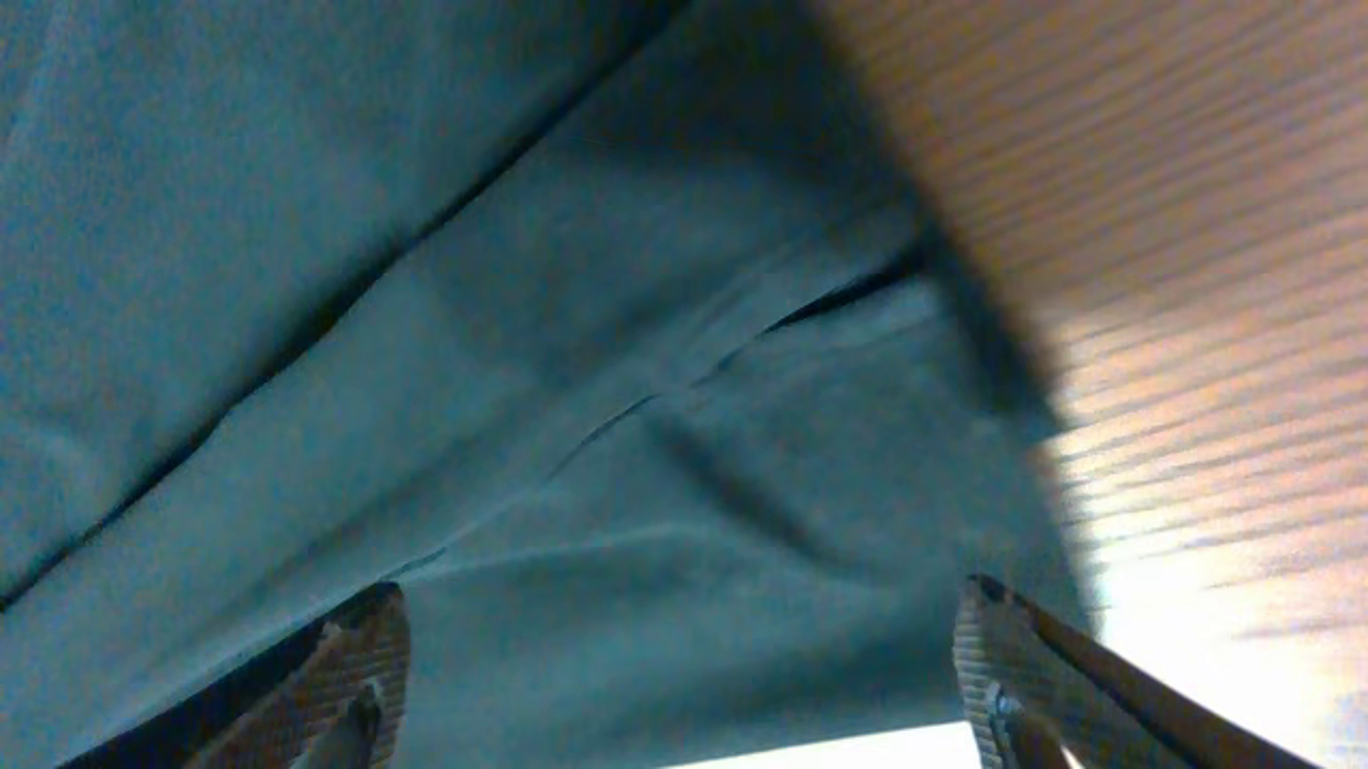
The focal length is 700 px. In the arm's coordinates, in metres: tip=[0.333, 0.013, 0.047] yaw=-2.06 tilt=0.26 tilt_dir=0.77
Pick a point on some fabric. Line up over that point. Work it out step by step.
Fabric: at (638, 426)
Spot straight below the gripper: (746, 453)
Error right in the picture: about -0.024 m
Error up in the picture: about 0.004 m
Picture right, in the arm's axes = (cos(yaw), sin(yaw)) = (cos(-2.06), sin(-2.06)) = (-0.470, -0.883)
Picture up, in the arm's axes = (-sin(yaw), cos(yaw)) = (0.883, -0.470)
Move = error right * picture right + error up * picture up = -0.024 * (-0.470, -0.883) + 0.004 * (0.883, -0.470) = (0.015, 0.019) m
Goal = tip + move = (0.333, 0.013) + (0.015, 0.019) = (0.348, 0.032) m
Distance to move = sqrt(0.015^2 + 0.019^2) = 0.024 m
Lined up already (within 0.02 m)? 0.024 >= 0.02, so no
